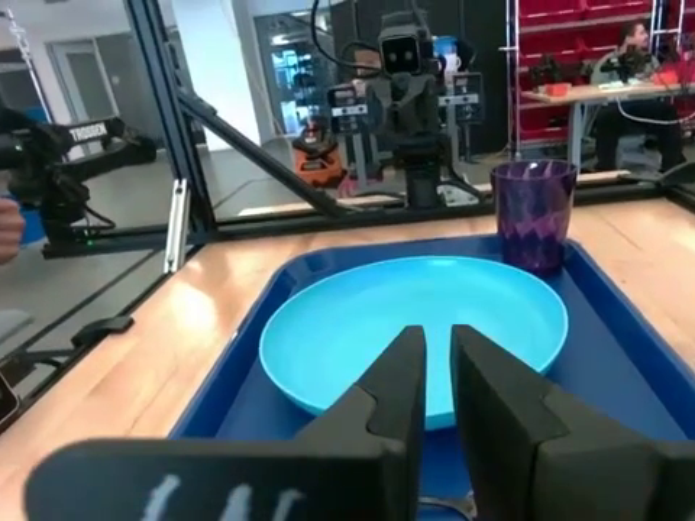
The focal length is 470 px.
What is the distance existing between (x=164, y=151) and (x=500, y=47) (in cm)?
355.5

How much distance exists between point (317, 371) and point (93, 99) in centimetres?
473.4

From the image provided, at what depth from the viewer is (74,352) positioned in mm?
495

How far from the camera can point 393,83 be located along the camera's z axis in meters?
0.532

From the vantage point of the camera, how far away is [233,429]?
346 millimetres

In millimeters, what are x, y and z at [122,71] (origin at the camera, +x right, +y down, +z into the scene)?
(-1967, -1665, 4278)

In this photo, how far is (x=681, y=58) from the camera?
302.3 centimetres

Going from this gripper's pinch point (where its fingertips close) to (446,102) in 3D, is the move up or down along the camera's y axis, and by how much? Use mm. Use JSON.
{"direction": "up", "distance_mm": 204}

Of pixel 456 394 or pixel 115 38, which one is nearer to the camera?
pixel 456 394

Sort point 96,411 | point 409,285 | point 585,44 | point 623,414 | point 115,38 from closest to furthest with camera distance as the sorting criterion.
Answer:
1. point 623,414
2. point 96,411
3. point 409,285
4. point 585,44
5. point 115,38

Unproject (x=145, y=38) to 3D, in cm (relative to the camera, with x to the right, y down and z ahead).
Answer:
(-28.2, -31.3, 68.0)

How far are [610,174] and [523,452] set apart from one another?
830 millimetres

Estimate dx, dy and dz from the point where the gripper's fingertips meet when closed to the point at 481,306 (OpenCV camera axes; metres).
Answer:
(0.104, 0.023, 0.314)

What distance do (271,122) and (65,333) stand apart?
176.42 inches

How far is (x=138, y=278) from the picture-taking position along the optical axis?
0.678 m

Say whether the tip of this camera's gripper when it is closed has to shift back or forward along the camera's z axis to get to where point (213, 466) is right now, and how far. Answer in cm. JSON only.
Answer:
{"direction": "back", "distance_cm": 7.3}

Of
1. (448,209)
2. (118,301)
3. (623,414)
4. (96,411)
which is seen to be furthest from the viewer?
(448,209)

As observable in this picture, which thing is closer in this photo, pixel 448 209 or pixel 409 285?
pixel 409 285

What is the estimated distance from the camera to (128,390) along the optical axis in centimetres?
41.8

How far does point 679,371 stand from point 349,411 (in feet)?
1.045

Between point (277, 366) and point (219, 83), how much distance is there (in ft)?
15.548

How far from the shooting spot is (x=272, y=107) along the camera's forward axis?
15.404 ft

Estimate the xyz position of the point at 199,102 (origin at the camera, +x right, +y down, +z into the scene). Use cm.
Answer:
(-22.0, -23.8, 72.0)

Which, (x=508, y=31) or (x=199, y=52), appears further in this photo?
(x=199, y=52)

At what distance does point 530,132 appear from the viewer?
3712 millimetres

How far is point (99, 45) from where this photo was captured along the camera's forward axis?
4.174 meters

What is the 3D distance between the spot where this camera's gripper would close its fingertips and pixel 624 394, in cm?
27.5
